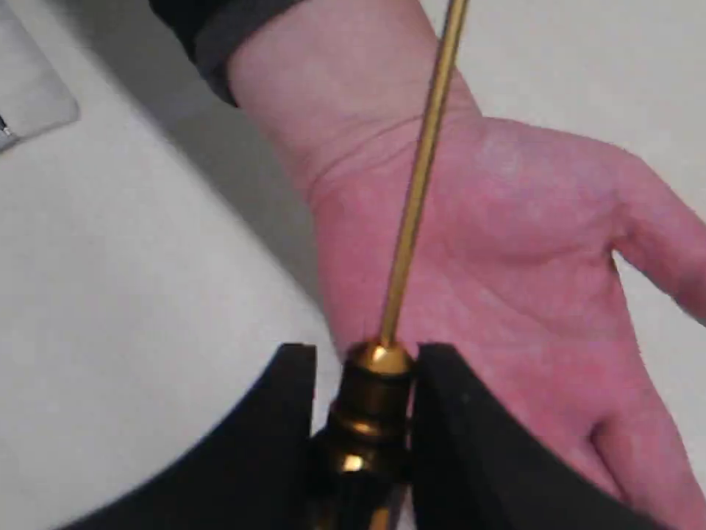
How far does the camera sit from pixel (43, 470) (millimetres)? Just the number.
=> 310
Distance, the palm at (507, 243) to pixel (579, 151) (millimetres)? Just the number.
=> 31
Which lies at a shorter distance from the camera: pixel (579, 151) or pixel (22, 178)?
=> pixel (579, 151)
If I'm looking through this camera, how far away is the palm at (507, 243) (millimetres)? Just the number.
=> 173
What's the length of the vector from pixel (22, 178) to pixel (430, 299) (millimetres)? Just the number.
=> 288
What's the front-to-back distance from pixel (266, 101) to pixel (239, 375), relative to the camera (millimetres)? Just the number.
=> 127
